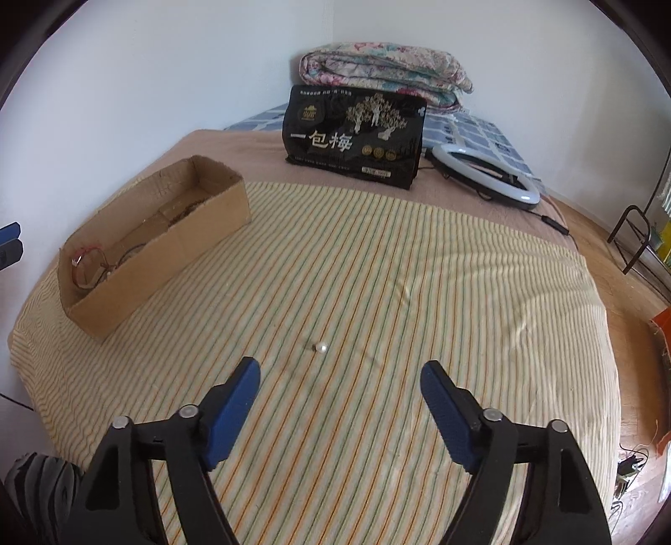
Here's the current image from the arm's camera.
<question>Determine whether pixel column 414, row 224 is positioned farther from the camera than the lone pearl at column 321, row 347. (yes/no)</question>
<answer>yes</answer>
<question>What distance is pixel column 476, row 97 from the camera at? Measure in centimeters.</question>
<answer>100.6 centimeters from the camera.</answer>
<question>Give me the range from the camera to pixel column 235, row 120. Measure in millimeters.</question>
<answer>About 712 millimeters from the camera.</answer>
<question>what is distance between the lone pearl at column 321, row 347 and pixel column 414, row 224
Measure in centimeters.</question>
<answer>My estimate is 20.2 centimeters.</answer>
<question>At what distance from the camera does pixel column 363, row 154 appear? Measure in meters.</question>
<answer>0.363 meters from the camera.</answer>
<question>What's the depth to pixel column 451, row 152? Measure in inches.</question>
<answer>Depth: 19.0 inches.</answer>
